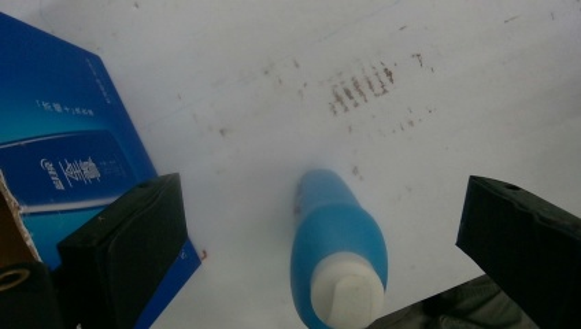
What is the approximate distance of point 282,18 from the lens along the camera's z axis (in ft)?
0.988

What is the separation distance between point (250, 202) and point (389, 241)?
0.157 meters

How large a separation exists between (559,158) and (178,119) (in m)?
0.402

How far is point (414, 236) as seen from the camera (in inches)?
12.64

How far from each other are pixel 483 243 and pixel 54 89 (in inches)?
11.02

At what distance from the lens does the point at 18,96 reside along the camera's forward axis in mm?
187

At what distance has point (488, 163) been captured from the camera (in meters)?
0.311

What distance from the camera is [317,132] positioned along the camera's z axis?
1.022 feet

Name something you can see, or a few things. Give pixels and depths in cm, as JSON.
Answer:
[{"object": "white cap", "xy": [345, 291], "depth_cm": 12.6}]

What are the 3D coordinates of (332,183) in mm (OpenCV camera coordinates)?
(35, 15, 251)

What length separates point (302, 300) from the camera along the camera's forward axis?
152 millimetres

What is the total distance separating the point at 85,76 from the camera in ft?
0.876

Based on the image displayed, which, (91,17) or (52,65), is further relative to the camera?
(91,17)

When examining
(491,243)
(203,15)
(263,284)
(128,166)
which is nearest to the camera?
(491,243)

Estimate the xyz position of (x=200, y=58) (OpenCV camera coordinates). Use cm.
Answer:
(-9.3, -11.0, 30.7)

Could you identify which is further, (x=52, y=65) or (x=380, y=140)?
(x=380, y=140)

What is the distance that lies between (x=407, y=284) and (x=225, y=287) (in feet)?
0.662

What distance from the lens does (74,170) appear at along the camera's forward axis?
20.7 centimetres
